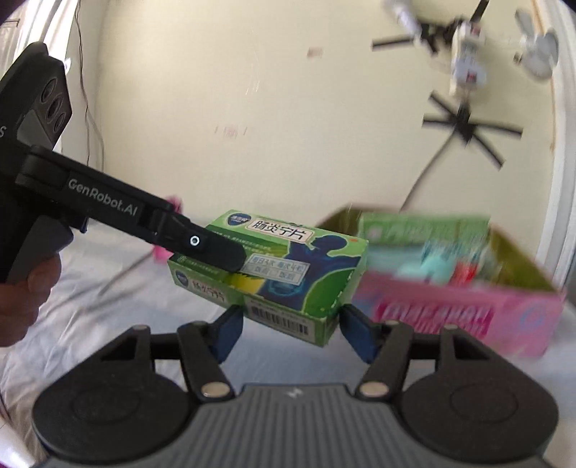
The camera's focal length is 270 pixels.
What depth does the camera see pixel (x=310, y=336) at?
12.7cm.
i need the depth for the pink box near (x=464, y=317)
20.4cm.
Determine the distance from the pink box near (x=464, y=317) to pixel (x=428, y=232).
17.4cm.
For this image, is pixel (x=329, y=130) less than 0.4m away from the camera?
No.
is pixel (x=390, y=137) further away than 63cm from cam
No.
